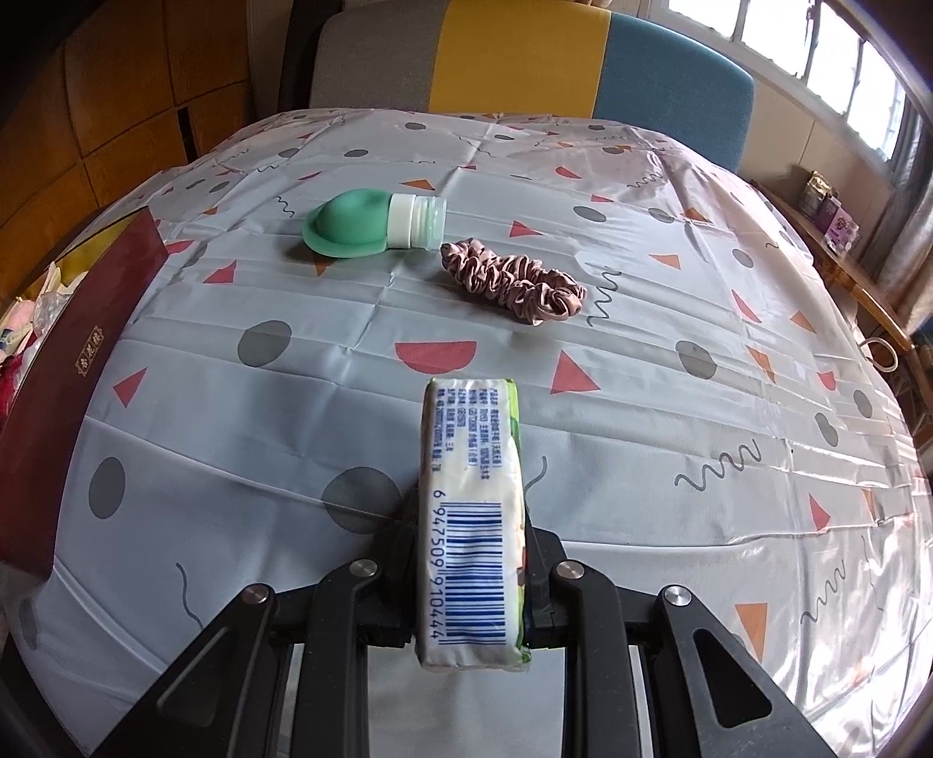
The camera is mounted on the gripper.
With pixel rows counted downward from the top edge, which has the smaller row number, the white tissue pack or the mint green soft bottle seen at (355,225)?
A) the white tissue pack
B) the mint green soft bottle
Answer:
B) the mint green soft bottle
From the camera's view, which side of the dusty pink satin scrunchie should you push, left or right, to slide it away from the mint green soft bottle seen at (355,225)?
A) right
B) left
Answer:
B) left
Considering only the dusty pink satin scrunchie and the white tissue pack, is the white tissue pack in the background or the foreground?
A) the background
B) the foreground
Answer:
B) the foreground
In the camera image, which one lacks the other on its left side: the mint green soft bottle seen at (355,225) or the dusty pink satin scrunchie?
A) the dusty pink satin scrunchie
B) the mint green soft bottle
Answer:
B) the mint green soft bottle
